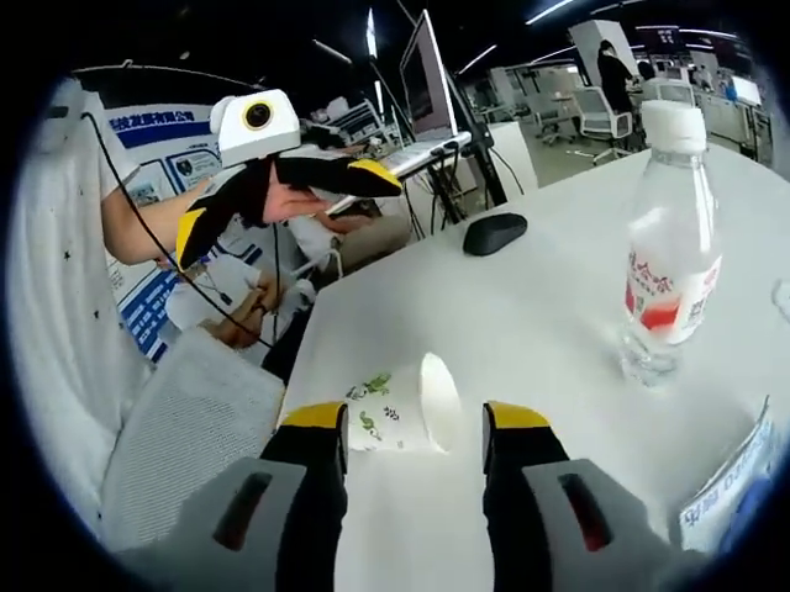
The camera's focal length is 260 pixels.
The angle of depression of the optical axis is 30 deg.
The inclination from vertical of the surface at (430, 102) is 15 deg.
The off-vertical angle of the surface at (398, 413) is 62 deg.
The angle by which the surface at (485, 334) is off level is 0 deg.
